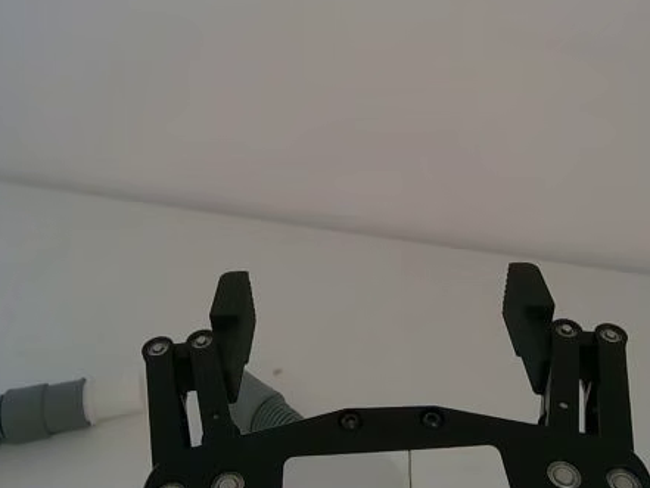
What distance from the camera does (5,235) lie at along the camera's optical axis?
0.43 meters

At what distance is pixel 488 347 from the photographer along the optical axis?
34.3 cm

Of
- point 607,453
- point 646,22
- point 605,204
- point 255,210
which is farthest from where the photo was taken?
point 255,210

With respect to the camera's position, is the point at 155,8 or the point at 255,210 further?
the point at 255,210

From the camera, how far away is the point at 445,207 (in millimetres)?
417

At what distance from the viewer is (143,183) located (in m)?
0.48

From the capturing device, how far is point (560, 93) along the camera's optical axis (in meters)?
0.35

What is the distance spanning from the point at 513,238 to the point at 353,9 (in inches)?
7.68

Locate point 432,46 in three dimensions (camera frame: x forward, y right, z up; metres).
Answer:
(0.355, 0.067, 0.124)

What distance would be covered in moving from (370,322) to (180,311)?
0.386ft

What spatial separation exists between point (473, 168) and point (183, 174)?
226 mm

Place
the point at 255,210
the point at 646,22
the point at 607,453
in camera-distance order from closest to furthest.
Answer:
the point at 607,453 → the point at 646,22 → the point at 255,210

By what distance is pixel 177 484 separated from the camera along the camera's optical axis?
4.26 inches

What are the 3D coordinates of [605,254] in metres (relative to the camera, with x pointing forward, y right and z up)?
(0.404, 0.201, -0.007)

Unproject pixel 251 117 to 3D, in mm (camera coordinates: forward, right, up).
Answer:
(420, -53, 92)

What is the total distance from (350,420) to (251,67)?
326 mm

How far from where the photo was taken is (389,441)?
111mm

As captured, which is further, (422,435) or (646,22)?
(646,22)

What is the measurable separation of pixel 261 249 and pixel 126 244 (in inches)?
3.80

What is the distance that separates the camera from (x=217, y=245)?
1.383 ft

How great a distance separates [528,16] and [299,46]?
0.476ft

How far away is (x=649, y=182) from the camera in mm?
367
